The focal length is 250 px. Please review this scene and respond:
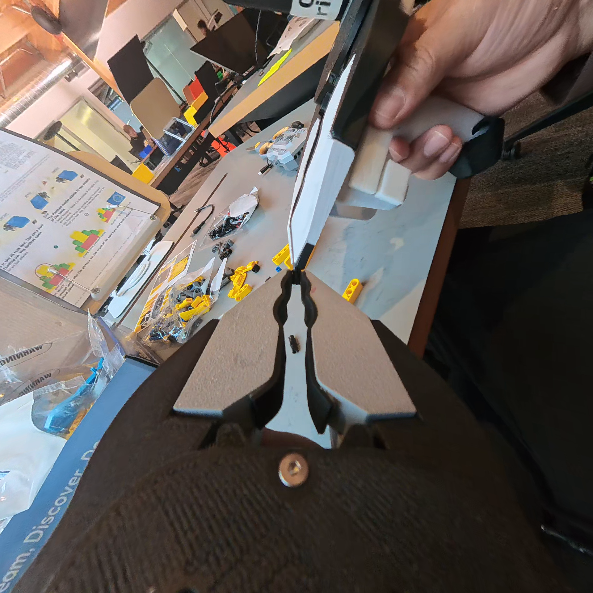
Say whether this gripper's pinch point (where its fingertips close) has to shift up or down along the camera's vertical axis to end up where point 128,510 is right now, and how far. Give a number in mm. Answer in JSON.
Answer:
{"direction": "down", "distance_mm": 53}

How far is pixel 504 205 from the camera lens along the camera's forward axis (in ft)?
2.864

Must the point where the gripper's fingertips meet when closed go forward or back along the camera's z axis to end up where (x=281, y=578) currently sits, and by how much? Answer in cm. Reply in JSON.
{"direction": "back", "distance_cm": 11.4}

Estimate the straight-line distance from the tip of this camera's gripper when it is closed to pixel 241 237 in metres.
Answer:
0.268

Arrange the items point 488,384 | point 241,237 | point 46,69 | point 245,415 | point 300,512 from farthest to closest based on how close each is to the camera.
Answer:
point 46,69, point 241,237, point 488,384, point 245,415, point 300,512

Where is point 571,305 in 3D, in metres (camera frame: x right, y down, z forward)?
(0.205, 0.007, 0.185)

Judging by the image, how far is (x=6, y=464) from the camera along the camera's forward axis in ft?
0.615

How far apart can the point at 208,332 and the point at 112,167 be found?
26.72 inches

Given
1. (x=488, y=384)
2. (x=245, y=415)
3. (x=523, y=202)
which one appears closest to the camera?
(x=245, y=415)

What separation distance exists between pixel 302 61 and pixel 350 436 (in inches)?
27.10

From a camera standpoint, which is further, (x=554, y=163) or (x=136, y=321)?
(x=554, y=163)

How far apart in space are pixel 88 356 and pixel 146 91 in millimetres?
2039

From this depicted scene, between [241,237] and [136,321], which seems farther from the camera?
[136,321]

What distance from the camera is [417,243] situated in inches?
7.41

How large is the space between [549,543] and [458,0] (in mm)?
307

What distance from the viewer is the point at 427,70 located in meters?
0.117

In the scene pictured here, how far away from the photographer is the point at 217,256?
0.410 meters

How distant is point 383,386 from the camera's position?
0.232ft

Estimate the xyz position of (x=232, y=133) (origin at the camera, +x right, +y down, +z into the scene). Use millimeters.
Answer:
(-585, -1481, 2261)

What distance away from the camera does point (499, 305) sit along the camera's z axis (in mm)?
222

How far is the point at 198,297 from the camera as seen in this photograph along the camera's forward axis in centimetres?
33.6

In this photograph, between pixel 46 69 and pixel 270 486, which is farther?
pixel 46 69

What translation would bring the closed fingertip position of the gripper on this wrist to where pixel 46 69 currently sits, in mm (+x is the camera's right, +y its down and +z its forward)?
(-4839, -4382, 4663)

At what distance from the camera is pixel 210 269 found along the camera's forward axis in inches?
13.59

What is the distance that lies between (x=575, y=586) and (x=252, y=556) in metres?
0.226

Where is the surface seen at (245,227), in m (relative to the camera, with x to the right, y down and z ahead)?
(-0.082, -0.113, 0.404)

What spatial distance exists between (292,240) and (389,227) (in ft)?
0.367
